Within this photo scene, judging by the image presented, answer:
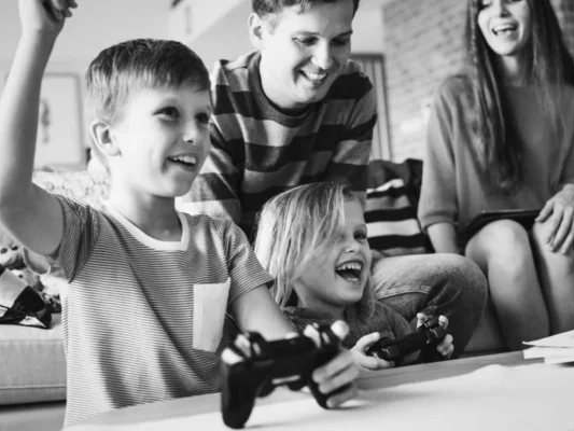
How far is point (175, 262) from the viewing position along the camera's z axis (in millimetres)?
1022

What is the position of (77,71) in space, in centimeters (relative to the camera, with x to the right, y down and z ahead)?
(-238, -163, 819)

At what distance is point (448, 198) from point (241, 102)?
0.68 metres

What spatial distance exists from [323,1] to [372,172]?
36.2 inches

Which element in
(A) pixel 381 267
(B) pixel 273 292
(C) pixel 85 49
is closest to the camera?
(B) pixel 273 292

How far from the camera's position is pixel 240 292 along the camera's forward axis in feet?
3.46

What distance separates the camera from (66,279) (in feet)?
3.19

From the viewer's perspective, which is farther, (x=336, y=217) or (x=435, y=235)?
(x=435, y=235)

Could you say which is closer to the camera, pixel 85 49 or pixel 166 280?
pixel 166 280

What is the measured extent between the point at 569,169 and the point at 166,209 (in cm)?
133

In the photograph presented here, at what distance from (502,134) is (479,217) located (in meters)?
0.26

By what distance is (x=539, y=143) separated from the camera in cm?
196

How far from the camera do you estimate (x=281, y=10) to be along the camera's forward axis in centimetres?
144

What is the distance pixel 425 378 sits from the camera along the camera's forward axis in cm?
87

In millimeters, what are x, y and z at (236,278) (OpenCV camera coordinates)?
(-74, 92, 1060)

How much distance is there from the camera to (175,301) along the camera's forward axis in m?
1.01

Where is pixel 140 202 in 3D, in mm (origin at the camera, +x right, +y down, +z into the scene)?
(-211, -19, 1040)

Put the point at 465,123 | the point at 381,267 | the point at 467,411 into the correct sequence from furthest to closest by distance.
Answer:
the point at 465,123 > the point at 381,267 > the point at 467,411

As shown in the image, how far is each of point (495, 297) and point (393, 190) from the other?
0.56 meters

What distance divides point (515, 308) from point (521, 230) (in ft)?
0.62

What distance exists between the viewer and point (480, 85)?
193cm

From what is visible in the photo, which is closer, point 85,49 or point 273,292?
point 273,292

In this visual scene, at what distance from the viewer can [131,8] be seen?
6.53 metres
